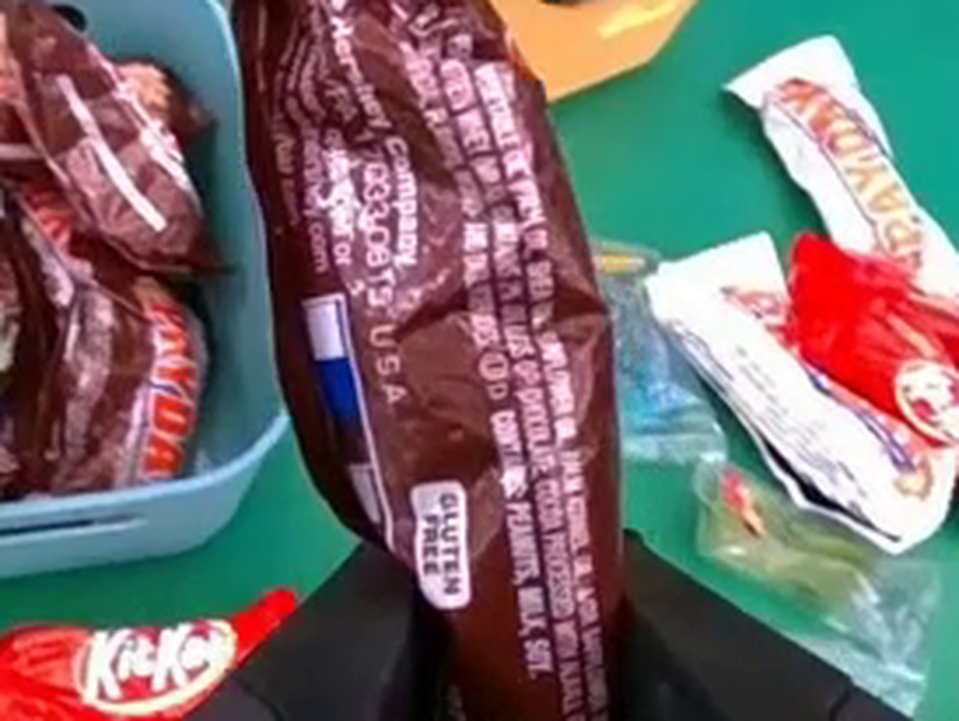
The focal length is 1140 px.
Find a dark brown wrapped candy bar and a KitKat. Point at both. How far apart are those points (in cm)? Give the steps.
Dark brown wrapped candy bar: at (421, 271), depth ≈ 8.5 cm
KitKat: at (106, 673), depth ≈ 23.4 cm
Gap across the image ≈ 8.9 cm
Depth gap = 23.4 − 8.5 = 14.9 cm
Straight-line distance = √(gap across the image² + depth gap²) = √(8.9² + 14.9²) = 17.4 cm
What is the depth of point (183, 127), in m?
0.294
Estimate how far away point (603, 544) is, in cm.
8.5
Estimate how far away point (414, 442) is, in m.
0.086
